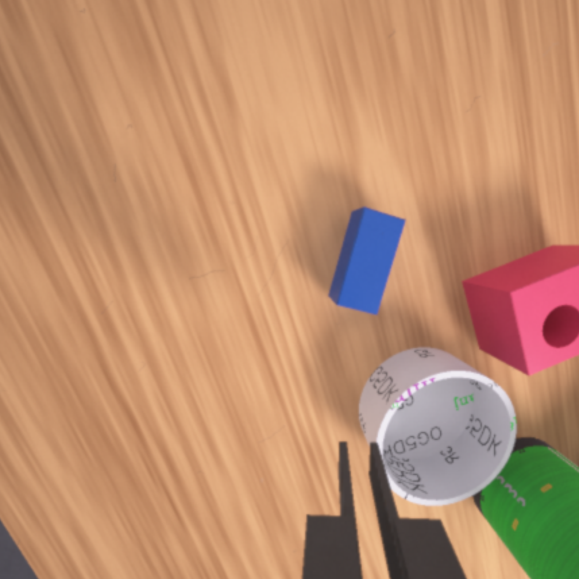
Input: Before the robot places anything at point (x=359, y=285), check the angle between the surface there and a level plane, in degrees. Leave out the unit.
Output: 0
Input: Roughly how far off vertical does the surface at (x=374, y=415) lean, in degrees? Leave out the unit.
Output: 0
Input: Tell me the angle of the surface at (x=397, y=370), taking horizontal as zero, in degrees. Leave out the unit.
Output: 89
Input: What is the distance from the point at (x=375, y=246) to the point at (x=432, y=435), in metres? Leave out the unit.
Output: 0.146
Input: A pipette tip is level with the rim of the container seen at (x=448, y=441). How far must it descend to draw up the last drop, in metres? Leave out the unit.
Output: 0.035
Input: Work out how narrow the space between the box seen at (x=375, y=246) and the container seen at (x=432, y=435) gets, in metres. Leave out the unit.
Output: 0.042
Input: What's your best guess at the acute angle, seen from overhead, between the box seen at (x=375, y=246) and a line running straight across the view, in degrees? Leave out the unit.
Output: 76
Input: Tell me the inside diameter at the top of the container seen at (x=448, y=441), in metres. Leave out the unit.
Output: 0.080
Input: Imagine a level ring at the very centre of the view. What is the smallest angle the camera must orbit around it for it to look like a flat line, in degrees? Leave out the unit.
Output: 81
